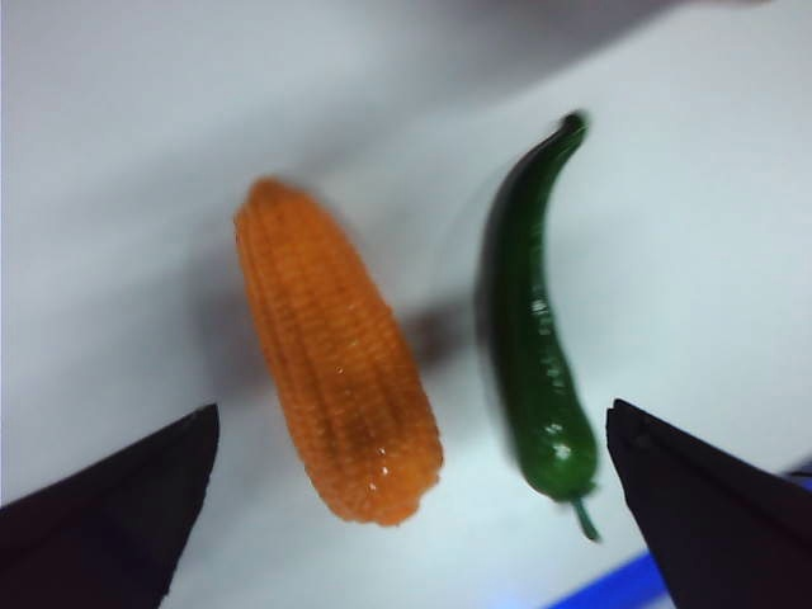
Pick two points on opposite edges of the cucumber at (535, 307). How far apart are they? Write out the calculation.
True span ≈ 14.2 cm
Edge pixels: (530, 150), (542, 494)
Apparent span = √((542 − 530)² + (494 − 150)²) = 344 px
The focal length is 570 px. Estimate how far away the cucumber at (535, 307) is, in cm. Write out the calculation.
Distance from the camera = focal length × true span ÷ apparent span = 570 × 14.2 ÷ 344 = 23.5 cm
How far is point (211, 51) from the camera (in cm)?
25.7
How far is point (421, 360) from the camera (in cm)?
24.8
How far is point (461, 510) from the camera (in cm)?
24.8
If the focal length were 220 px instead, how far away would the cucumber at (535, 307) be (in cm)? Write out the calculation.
Distance from the camera = focal length × true span ÷ apparent span = 220 × 14.2 ÷ 344 = 9.1 cm
